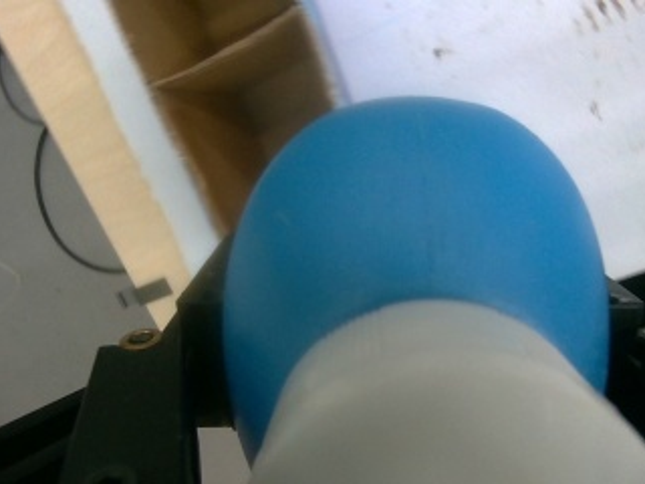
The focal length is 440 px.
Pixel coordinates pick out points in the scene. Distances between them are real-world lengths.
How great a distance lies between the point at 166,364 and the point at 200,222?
1.272 feet

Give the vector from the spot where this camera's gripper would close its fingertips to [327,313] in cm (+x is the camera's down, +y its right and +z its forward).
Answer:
(0.6, -1.5, -3.7)

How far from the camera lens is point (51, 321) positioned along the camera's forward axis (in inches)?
54.51

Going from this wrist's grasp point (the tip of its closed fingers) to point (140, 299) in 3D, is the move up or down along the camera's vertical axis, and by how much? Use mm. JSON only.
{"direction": "down", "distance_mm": 59}

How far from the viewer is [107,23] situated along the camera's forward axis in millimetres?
410

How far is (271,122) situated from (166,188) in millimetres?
130

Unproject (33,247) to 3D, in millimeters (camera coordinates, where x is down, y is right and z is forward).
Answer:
(15, -858, 1325)

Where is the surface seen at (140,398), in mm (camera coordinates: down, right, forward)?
(24, -28, 69)

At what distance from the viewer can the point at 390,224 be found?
0.076 meters

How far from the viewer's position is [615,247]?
15.52 inches

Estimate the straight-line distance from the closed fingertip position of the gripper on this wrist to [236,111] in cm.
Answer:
30.5

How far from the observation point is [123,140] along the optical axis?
0.449 meters

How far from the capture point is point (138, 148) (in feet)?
1.440

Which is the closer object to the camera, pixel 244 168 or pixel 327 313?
pixel 327 313

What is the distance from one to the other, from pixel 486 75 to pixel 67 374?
1536 millimetres

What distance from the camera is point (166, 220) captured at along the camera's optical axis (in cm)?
46.6

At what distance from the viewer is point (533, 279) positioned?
0.247 ft

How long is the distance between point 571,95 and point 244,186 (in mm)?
288

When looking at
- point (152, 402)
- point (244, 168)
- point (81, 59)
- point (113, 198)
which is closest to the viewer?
point (152, 402)

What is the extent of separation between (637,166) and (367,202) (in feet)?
1.330

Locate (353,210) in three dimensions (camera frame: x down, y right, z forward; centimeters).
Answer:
(-0.6, 0.6, 7.9)

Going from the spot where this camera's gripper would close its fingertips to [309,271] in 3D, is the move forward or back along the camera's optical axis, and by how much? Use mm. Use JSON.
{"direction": "back", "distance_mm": 34}

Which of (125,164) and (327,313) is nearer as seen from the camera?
(327,313)

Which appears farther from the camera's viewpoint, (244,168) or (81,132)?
(81,132)

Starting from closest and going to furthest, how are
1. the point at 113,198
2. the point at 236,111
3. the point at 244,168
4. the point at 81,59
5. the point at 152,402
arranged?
the point at 152,402 < the point at 244,168 < the point at 236,111 < the point at 81,59 < the point at 113,198

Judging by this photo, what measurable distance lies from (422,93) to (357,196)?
1.105ft

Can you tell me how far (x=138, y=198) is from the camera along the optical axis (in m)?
0.466
